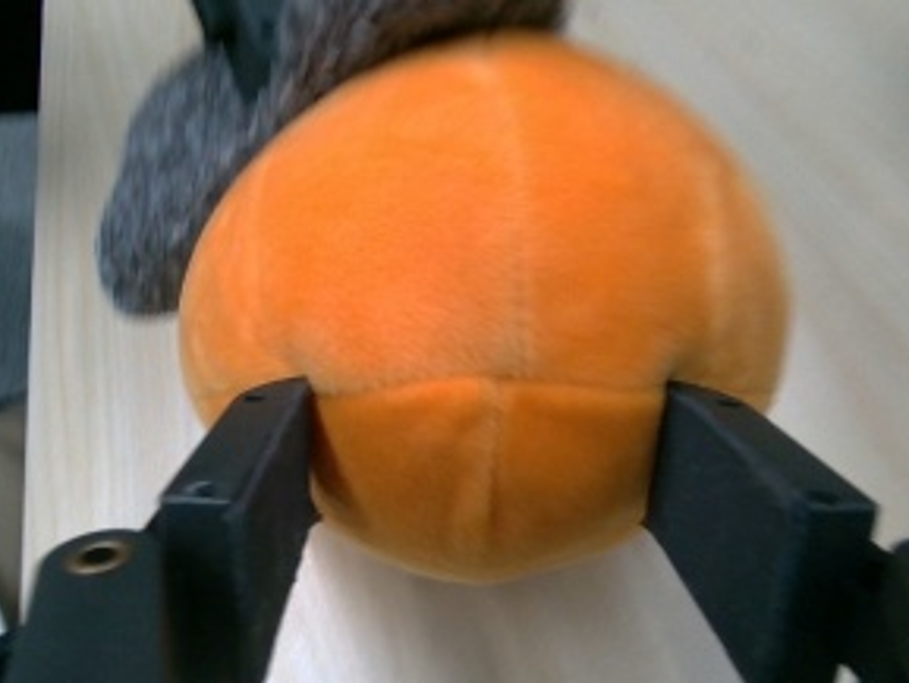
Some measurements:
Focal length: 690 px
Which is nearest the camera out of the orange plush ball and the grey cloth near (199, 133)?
the orange plush ball
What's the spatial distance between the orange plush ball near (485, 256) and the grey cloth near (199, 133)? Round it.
9 centimeters
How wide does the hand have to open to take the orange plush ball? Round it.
8 centimeters
